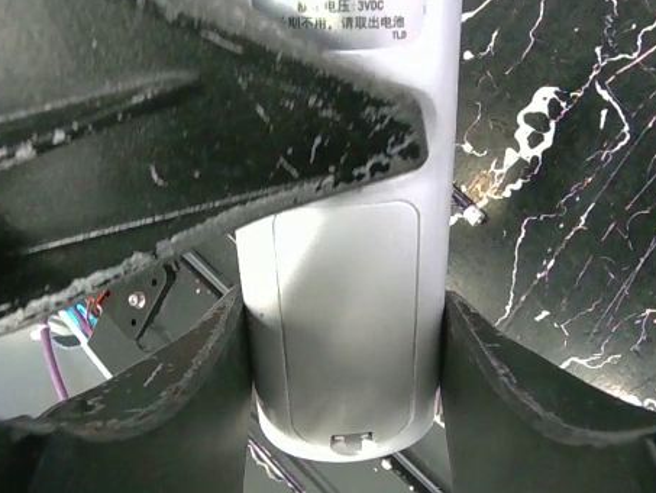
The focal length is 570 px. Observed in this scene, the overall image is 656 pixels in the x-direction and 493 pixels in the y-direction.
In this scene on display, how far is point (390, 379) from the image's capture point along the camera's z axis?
4.78 inches

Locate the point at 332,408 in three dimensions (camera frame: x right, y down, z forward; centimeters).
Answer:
(0.1, 3.5, 12.3)

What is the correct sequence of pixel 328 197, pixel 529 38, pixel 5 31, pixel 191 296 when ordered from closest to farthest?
pixel 5 31
pixel 328 197
pixel 529 38
pixel 191 296

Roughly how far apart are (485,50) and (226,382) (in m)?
0.299

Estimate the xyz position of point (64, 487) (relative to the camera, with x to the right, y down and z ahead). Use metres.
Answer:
(-0.024, 0.022, 0.052)

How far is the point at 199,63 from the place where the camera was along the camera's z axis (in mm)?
76

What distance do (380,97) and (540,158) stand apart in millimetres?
264

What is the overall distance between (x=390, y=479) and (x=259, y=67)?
0.332 m

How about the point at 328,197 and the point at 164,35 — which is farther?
the point at 328,197

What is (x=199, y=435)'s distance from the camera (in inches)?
3.39

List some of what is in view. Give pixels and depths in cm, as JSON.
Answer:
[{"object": "white remote control", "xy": [349, 299], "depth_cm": 11.1}]

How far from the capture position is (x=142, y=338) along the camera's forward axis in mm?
475

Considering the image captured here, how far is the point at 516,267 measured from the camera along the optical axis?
0.324 m

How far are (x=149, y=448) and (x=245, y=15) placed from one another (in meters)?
0.055

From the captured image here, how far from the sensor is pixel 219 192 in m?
0.089

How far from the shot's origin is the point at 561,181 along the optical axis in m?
0.313

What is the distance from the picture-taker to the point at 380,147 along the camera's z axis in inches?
3.46
